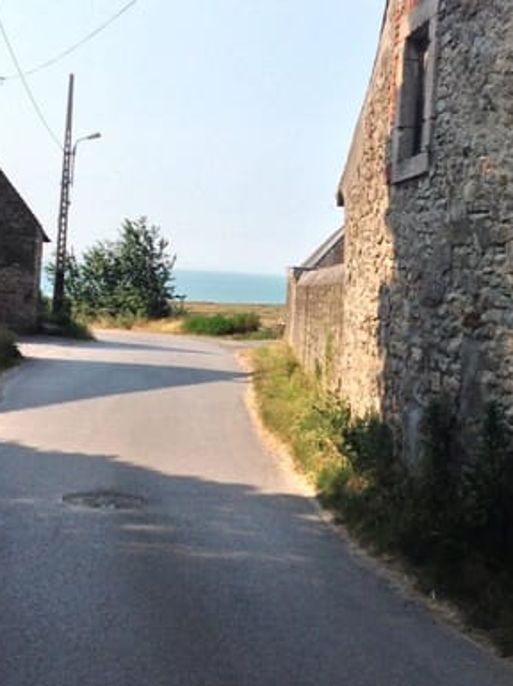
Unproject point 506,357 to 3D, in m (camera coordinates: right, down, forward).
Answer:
(1.82, 0.10, 6.90)

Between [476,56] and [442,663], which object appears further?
[476,56]

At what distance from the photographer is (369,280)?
10932 millimetres

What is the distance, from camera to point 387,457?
354 inches

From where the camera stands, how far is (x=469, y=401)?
751cm

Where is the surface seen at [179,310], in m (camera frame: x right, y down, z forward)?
(-3.54, -1.48, 43.94)

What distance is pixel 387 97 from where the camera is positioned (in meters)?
10.2

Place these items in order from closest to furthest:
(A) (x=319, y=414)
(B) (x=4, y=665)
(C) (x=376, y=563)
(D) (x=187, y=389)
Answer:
(B) (x=4, y=665)
(C) (x=376, y=563)
(A) (x=319, y=414)
(D) (x=187, y=389)

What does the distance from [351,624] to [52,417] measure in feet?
25.3

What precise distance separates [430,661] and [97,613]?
1.86 metres

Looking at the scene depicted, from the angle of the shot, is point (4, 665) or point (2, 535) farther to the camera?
point (2, 535)

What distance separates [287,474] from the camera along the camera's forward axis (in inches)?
398

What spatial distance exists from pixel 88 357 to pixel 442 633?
1708 cm

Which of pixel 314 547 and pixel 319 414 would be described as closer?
pixel 314 547

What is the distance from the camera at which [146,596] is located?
5.85 meters

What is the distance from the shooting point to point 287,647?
5162 mm

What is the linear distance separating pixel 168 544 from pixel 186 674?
92.7 inches

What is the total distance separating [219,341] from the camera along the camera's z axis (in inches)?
1268

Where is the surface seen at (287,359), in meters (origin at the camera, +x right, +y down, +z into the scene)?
(0.66, 0.33, 20.13)

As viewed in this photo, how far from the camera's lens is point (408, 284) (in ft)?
29.9

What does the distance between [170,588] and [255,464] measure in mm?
4600

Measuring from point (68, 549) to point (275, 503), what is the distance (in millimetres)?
2517

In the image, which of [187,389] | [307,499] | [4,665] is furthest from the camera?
[187,389]
